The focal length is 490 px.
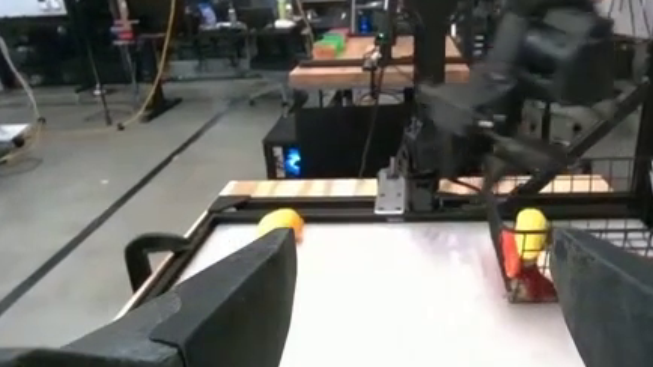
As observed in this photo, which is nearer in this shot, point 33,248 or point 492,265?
point 492,265

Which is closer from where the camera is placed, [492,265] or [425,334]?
[425,334]

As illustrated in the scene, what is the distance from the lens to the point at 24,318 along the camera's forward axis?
6.871 feet

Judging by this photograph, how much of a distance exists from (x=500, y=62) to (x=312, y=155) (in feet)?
5.388

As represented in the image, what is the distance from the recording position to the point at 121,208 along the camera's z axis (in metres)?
2.964

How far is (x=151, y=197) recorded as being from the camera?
10.049 feet

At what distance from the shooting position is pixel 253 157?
11.616 ft

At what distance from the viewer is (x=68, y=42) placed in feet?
15.804

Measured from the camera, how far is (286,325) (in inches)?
3.89

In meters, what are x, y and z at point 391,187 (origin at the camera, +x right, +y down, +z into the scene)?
(0.125, 0.007, 0.908)

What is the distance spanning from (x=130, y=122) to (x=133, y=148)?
0.727m

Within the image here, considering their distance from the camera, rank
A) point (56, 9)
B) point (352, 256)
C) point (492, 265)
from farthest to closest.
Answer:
point (56, 9) → point (352, 256) → point (492, 265)

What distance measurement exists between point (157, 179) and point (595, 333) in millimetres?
3414

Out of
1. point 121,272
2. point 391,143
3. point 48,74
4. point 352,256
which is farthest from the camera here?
point 48,74

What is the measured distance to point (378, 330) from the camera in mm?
588

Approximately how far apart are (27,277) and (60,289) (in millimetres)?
234

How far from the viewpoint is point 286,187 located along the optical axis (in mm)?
988

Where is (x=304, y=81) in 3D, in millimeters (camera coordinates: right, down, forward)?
(-88, -438, 2105)

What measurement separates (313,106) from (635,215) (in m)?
1.484

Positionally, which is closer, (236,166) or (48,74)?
(236,166)

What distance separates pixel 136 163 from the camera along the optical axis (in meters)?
3.625

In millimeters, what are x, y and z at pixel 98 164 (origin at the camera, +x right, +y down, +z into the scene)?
(-1615, -139, 3654)

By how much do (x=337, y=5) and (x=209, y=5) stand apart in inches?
43.69
